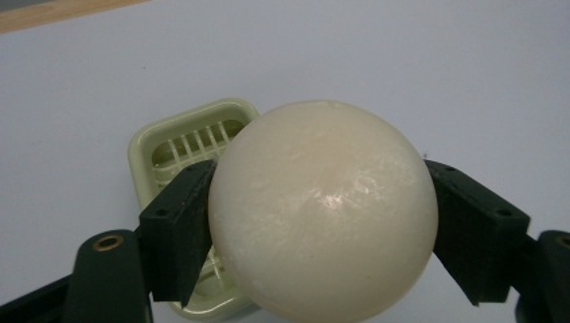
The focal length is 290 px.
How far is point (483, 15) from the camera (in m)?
0.30
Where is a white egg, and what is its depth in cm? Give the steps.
Pixel: (323, 205)
Edge pixels: (210, 215), (436, 207)
Span in pixels = √((436 − 210)² + (215 − 207)²) = 226 px
True span ≈ 6.1 cm
Depth = focal length × true span / span in pixels = 290 × 6.1 / 226 = 7.8 cm
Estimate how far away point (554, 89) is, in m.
0.25
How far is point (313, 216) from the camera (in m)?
0.07
